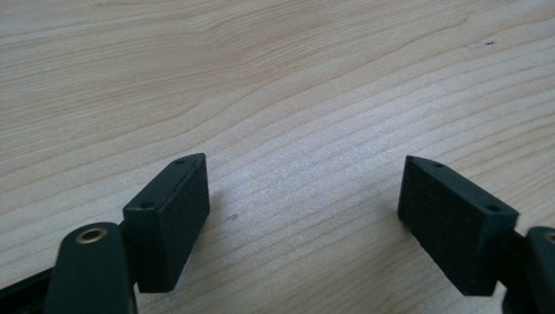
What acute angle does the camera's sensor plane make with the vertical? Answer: about 62°
